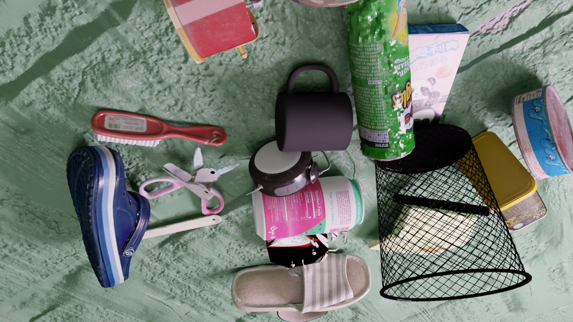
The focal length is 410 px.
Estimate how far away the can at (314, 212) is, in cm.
65.0
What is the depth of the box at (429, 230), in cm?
78.8
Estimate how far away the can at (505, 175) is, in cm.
65.4
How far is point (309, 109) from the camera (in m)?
0.499
